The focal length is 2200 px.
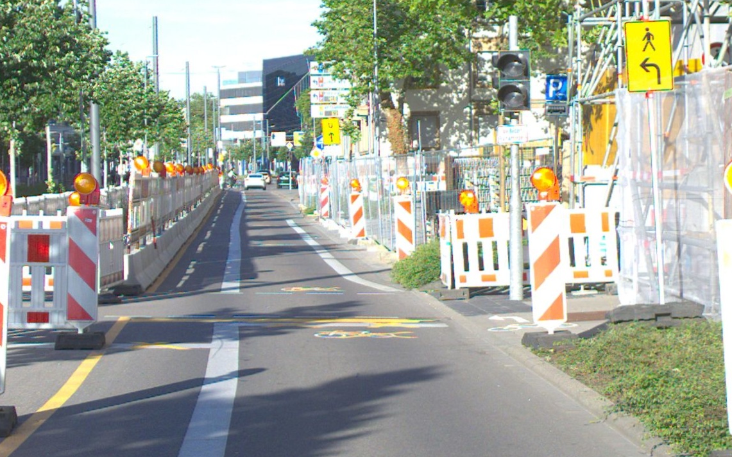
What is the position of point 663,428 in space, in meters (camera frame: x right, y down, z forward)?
(1.71, 1.15, 12.70)

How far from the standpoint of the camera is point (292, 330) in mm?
21960

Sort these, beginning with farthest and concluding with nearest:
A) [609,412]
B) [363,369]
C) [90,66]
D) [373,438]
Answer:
[90,66] → [363,369] → [609,412] → [373,438]

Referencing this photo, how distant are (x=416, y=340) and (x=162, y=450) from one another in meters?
8.49

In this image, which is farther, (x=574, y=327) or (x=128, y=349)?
(x=574, y=327)

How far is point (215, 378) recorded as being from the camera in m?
16.7

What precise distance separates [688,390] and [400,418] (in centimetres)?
187

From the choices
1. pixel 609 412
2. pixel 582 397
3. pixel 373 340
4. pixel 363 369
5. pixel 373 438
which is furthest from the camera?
pixel 373 340

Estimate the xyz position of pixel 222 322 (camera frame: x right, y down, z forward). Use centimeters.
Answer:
(-150, 98, 2296)

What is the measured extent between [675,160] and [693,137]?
1.01m

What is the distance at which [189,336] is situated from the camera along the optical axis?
2097 cm

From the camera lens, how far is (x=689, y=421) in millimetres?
12101

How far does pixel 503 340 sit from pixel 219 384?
5.01 metres

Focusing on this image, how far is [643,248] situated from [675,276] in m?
2.25

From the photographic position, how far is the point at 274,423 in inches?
538

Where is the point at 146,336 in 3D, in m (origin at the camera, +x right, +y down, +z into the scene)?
(-2.10, 1.03, 21.04)

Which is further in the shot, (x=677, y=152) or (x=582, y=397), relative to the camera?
(x=677, y=152)

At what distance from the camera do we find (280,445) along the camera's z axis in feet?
40.9

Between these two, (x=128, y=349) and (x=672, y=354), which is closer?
(x=672, y=354)

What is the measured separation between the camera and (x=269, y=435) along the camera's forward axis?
13.0m

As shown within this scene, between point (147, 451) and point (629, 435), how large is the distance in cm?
294

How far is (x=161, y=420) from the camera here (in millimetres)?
13714

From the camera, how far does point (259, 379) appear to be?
658 inches
